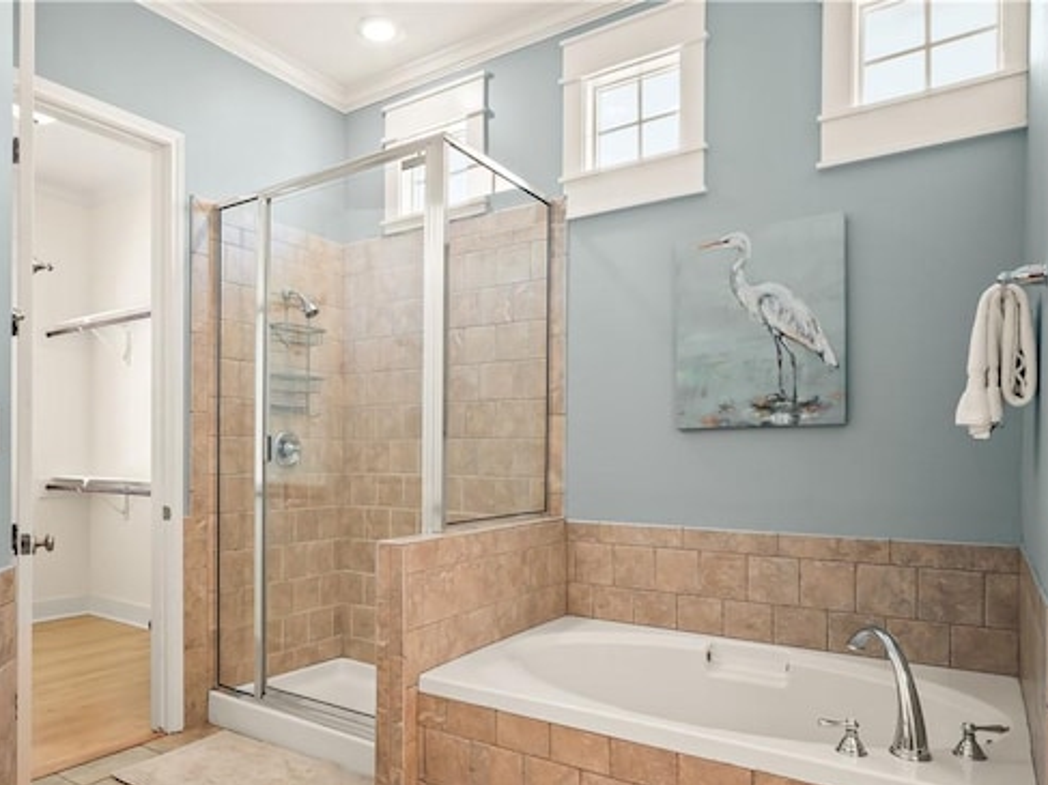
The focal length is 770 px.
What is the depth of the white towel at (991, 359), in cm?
173.3
